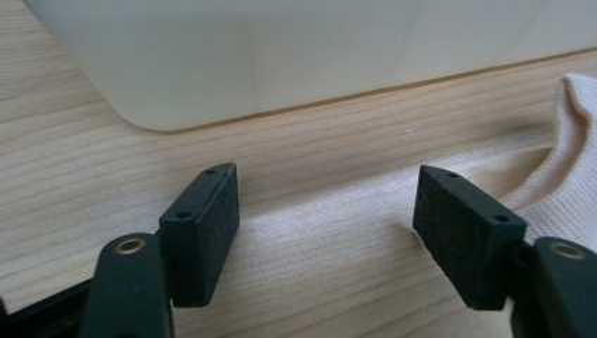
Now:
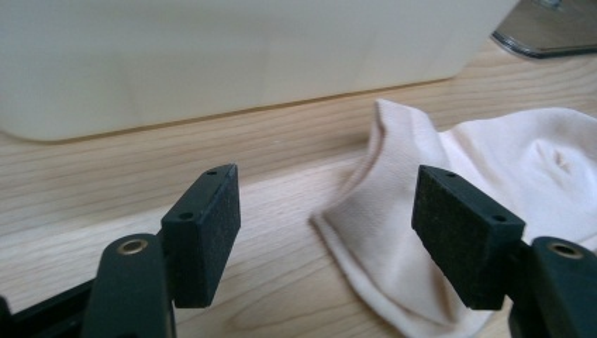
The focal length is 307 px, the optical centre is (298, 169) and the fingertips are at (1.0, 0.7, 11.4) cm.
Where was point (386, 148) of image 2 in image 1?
[593, 144]
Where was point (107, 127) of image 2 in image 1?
[225, 115]
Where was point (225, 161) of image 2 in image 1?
[351, 154]
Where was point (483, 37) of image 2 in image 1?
out of view
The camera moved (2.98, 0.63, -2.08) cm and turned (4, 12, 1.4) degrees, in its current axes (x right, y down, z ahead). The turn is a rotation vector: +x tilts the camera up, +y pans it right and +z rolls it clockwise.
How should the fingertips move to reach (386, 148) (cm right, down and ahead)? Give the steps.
Match in image 1: (593, 144)
Lens distortion: small
With the camera's turn undone = (593, 144) rotated by (-4, -12, -1.4) degrees = (488, 162)
Shift in x = 488 - 386 = 102 px
Pixels from centre = 488 - 298 = 190 px
Depth = (focal length * move right - pixels from centre * move ahead) / shift = (307 * 2.98 - 190 * (-2.08)) / 102 = (914.86 - (-395.2)) / 102 = 1310.06 / 102 = 12.8 cm
Right of the camera = (x - centre x) * depth / focal length = (386 - 298) * 12.8 / 307 = 3.7 cm
Down from the camera = (y - centre y) * depth / focal length = (148 - 169) * 12.8 / 307 = -0.9 cm
From the fingertips = (right, down, depth) - fingertips = (3.7, -0.9, 12.8) - (1.0, 0.7, 11.4) = (2.7, -1.6, 1.4) cm
If I closed now, would that point be between the fingertips? no
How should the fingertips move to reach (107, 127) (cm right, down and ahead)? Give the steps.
Match in image 1: (225, 115)
Lens distortion: small
With the camera's turn undone = (225, 115) rotated by (-4, -12, -1.4) degrees = (152, 136)
Shift in x = 152 - 107 = 45 px
Pixels from centre = 152 - 298 = -146 px
Depth = (focal length * move right - pixels from centre * move ahead) / shift = (307 * 2.98 - (-146) * (-2.08)) / 45 = (914.86 - 303.68) / 45 = 611.18 / 45 = 13.6 cm
Right of the camera = (x - centre x) * depth / focal length = (107 - 298) * 13.6 / 307 = -8.5 cm
Down from the camera = (y - centre y) * depth / focal length = (127 - 169) * 13.6 / 307 = -1.9 cm
From the fingertips = (right, down, depth) - fingertips = (-8.5, -1.9, 13.6) - (1.0, 0.7, 11.4) = (-9.5, -2.6, 2.2) cm
If I closed now, would that point be between the fingertips? no
